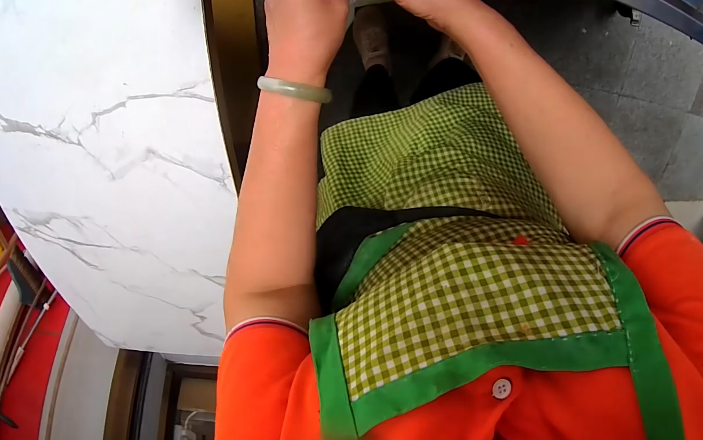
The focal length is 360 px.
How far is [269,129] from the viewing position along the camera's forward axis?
0.298 meters

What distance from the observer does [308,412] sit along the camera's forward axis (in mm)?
209

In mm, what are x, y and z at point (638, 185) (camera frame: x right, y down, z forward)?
(237, -29, 225)

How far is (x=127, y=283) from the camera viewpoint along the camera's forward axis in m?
0.644

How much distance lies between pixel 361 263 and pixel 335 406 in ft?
0.636

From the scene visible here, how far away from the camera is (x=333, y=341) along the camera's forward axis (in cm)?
24.0

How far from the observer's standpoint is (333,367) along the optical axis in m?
0.221

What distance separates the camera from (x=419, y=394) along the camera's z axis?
0.172m

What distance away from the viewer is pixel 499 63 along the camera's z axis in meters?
0.255

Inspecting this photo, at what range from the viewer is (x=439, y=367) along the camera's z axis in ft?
0.594

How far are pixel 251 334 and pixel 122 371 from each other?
37.18 inches

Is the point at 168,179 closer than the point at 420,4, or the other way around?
the point at 420,4

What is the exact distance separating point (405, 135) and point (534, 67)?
0.344m

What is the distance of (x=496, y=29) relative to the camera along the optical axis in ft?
0.811

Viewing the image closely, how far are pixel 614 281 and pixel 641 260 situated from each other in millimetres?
48

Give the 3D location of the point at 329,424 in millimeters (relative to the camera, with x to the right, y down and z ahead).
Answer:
(-15, 122, 188)

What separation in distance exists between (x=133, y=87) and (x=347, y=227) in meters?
0.339

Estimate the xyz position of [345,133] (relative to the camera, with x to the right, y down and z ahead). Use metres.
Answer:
(-0.011, -0.156, 0.632)

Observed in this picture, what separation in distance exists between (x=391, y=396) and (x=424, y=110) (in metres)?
0.511
